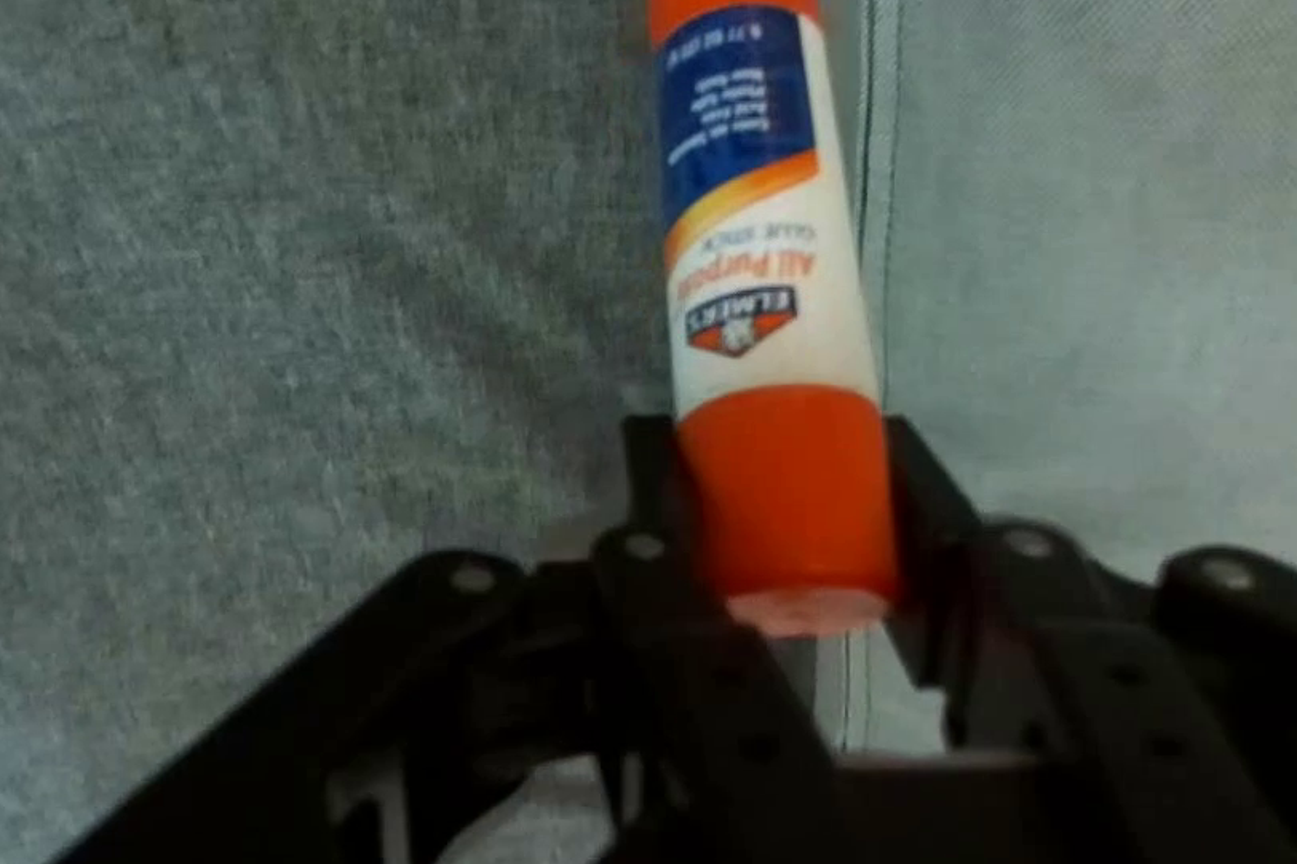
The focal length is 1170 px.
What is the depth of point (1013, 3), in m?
0.247
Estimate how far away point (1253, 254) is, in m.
0.253
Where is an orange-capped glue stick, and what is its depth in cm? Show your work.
Position in the image: (773, 361)
Edge pixels: (668, 292), (858, 268)
Apparent span = √((858 − 668)² + (292 − 268)²) = 192 px
True span ≈ 2.6 cm
Depth = focal length × true span / apparent span = 1170 × 2.6 / 192 = 15.8 cm
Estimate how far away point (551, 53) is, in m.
0.381
